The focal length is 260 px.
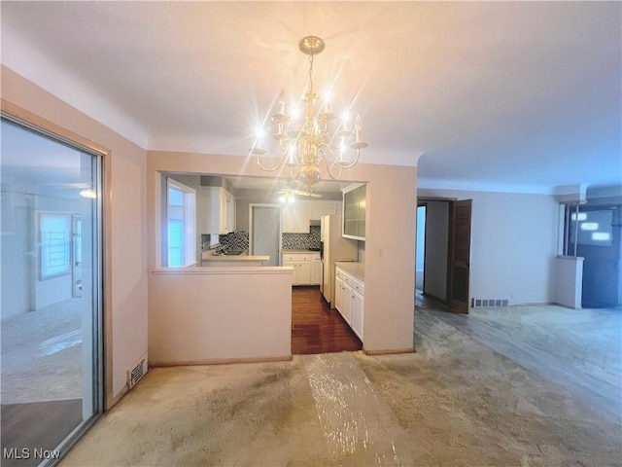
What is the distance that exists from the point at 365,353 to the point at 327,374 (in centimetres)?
64

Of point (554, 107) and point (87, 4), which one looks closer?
point (87, 4)

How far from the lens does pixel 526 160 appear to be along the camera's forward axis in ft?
11.0

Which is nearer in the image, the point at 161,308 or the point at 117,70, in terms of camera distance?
the point at 117,70

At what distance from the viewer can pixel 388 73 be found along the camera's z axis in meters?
1.53

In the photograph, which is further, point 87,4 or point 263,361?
point 263,361

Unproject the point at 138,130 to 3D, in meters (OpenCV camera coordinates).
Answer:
(-1.60, -0.95, 2.43)

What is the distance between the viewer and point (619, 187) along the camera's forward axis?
189 inches

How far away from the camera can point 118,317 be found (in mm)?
2170

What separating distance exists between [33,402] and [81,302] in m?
0.78

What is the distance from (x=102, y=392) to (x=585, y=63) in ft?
12.6

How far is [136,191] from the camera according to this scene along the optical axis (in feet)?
7.95

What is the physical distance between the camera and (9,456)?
1510 millimetres

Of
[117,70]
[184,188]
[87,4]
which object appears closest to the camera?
[87,4]

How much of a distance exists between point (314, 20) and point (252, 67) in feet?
1.62

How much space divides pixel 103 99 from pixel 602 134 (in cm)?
426

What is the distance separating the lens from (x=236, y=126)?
239 centimetres

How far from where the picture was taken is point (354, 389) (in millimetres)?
2393

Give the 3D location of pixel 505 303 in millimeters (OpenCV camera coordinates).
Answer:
(3804, 1356, 5090)

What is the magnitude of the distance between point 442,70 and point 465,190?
408 cm

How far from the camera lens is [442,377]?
8.52 feet

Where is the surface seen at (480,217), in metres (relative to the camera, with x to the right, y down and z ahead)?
(3.27, -0.31, 5.03)

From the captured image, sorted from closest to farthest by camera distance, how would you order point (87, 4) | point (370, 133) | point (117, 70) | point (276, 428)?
point (87, 4) < point (117, 70) < point (276, 428) < point (370, 133)
